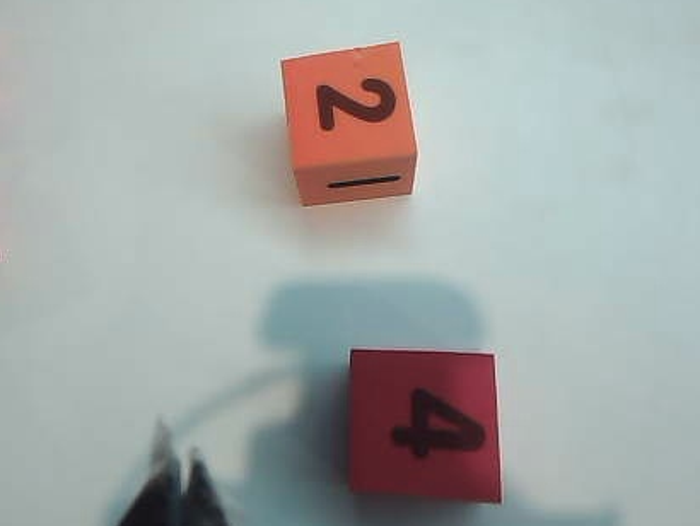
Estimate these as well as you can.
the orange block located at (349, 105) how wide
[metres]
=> Close to 0.049m.
